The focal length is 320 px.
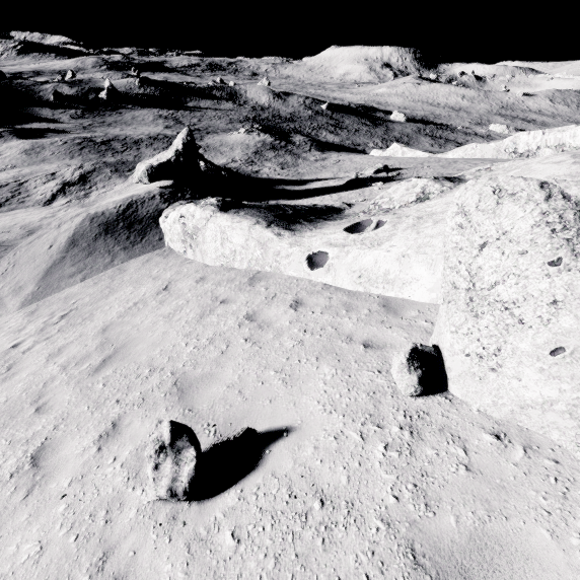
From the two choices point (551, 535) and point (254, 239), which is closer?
point (551, 535)

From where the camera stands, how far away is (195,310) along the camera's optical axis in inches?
325

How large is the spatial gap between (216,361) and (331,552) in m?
3.78

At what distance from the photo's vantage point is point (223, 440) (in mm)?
4236

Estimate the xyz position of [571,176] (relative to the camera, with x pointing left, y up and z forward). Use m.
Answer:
(-5.76, 2.31, 6.51)

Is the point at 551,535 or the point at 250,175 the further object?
the point at 250,175

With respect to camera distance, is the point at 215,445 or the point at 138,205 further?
the point at 138,205

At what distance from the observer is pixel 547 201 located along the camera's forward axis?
9.78 ft

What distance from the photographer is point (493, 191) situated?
328cm

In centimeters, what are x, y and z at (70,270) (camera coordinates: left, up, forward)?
(879, 79, 1322)

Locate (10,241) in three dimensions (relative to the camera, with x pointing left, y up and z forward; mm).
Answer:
(13866, 2396, 16444)

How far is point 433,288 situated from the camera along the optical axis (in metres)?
5.95

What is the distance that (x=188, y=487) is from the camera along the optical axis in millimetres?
3491

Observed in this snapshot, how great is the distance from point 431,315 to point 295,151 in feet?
153

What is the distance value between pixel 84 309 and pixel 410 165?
26708mm

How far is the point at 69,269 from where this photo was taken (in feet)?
43.5

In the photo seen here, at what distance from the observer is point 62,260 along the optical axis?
44.5 feet

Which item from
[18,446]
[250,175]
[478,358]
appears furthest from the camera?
[250,175]

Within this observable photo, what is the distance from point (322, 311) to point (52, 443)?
5.03 m

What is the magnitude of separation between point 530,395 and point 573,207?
183cm

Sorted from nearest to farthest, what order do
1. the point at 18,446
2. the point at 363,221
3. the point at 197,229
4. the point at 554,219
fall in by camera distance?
the point at 554,219 → the point at 18,446 → the point at 363,221 → the point at 197,229

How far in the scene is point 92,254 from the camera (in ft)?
45.8

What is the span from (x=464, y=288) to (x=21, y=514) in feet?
19.6
